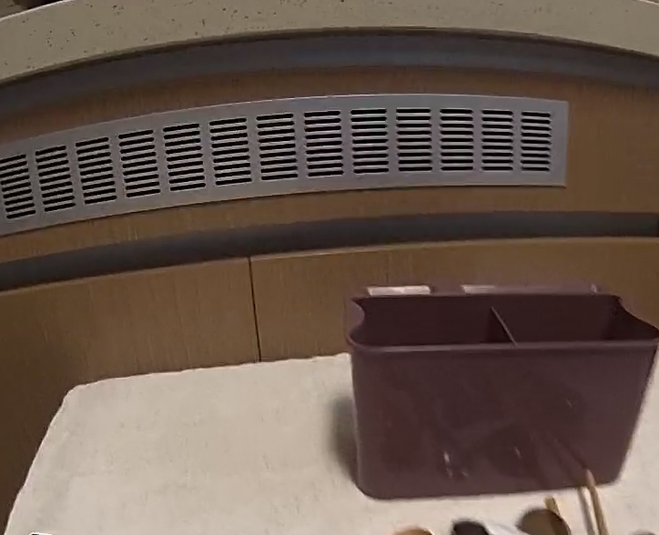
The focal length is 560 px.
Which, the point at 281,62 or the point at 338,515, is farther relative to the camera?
the point at 281,62

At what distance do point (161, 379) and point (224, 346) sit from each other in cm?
6.4

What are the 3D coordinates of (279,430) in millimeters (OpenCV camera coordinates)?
(-35, 116, 386)

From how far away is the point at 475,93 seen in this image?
44.7cm

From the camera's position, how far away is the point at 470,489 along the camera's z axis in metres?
0.309

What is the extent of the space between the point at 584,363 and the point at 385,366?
0.363ft

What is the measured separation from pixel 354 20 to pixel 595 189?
0.880 feet

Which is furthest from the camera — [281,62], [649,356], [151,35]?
[281,62]

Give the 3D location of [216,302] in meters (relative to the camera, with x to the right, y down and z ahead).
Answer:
(-0.098, 0.029, 0.479)

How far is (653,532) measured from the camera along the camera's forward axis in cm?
26.3

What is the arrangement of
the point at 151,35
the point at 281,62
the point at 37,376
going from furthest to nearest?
the point at 37,376
the point at 281,62
the point at 151,35

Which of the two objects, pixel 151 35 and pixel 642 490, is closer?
pixel 642 490

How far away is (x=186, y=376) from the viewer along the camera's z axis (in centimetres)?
46.7

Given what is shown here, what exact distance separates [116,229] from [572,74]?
41.8cm

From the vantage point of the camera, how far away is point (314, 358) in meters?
0.501

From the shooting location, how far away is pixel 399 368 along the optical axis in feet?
0.931

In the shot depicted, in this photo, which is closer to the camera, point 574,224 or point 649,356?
point 649,356

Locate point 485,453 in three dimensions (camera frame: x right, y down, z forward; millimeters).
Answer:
(91, 104, 300)

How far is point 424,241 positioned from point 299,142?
141mm

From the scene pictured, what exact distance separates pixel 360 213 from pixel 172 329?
0.192m

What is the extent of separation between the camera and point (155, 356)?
1.587 ft

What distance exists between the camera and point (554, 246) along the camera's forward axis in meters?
0.499

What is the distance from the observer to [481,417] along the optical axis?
292 mm
